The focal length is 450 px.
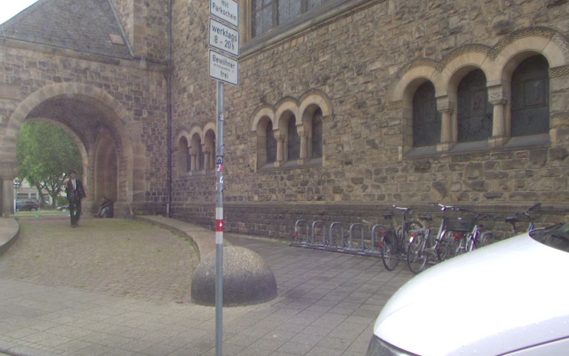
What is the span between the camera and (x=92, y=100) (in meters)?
17.2

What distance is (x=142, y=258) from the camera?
380 inches

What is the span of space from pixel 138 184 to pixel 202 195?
304 cm

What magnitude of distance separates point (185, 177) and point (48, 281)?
1061 cm

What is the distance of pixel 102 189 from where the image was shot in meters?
21.6

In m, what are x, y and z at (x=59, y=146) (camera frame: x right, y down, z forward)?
(-32.83, -4.59, 61.87)

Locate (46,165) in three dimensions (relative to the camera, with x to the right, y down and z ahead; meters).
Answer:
(-36.77, -1.96, 65.35)

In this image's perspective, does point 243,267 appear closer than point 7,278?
Yes

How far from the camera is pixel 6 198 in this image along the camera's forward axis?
1469 centimetres

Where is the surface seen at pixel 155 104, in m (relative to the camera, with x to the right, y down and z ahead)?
(-5.49, -3.02, 18.62)

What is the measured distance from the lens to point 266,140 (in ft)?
48.4

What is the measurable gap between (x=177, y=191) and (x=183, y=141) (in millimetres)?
2023

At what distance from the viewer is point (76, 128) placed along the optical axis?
866 inches

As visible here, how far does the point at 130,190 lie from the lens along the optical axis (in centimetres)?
1812

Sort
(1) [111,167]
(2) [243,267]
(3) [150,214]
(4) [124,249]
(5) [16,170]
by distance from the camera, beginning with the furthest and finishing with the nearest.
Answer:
(1) [111,167] → (3) [150,214] → (5) [16,170] → (4) [124,249] → (2) [243,267]

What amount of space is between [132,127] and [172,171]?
7.91ft

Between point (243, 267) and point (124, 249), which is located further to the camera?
point (124, 249)

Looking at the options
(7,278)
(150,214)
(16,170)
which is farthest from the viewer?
(150,214)

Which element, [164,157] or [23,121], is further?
[164,157]

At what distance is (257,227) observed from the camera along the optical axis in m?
14.0

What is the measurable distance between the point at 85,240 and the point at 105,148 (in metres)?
10.4

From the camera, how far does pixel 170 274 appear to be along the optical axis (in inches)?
317

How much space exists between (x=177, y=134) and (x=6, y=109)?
6495 mm
